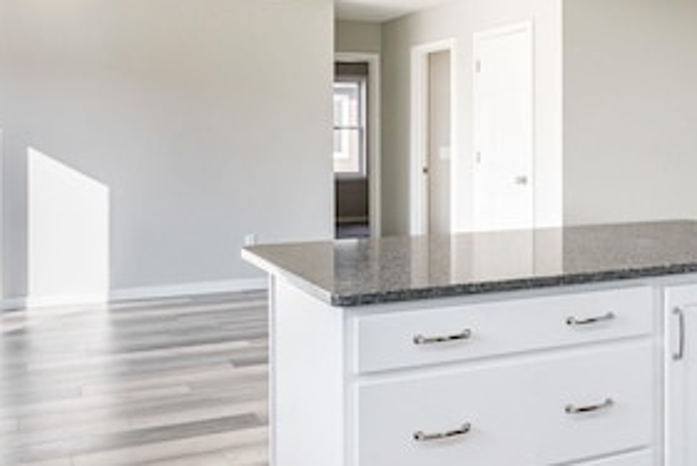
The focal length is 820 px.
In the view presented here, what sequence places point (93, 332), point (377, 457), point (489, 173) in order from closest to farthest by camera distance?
point (377, 457) → point (93, 332) → point (489, 173)

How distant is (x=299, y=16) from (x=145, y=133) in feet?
5.08

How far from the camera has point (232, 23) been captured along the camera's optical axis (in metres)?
6.49

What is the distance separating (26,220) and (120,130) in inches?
35.4

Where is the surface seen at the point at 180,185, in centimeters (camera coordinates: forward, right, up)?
(648, -127, 38)

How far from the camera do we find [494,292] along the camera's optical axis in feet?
6.52

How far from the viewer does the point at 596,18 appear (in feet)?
17.6

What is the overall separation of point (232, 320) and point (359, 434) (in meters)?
3.78

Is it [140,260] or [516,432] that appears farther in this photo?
[140,260]

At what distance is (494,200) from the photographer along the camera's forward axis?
20.6 ft

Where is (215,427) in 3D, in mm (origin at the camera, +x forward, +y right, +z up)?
(3632, -542, -802)

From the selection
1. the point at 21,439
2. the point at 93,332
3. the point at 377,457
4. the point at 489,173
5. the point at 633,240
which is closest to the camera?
the point at 377,457

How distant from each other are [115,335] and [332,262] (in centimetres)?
338

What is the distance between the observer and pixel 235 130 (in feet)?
21.6

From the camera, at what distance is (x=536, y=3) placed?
556cm

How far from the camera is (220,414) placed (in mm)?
3778

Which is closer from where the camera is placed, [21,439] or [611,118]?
[21,439]

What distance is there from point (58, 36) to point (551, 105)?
3.57 m

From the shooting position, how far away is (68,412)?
388cm

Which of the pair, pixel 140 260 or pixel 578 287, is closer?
pixel 578 287

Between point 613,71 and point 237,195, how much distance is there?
10.1 feet

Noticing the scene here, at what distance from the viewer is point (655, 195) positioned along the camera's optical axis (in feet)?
18.6

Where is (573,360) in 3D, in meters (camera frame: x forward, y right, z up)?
(2.09, 0.58, -0.32)
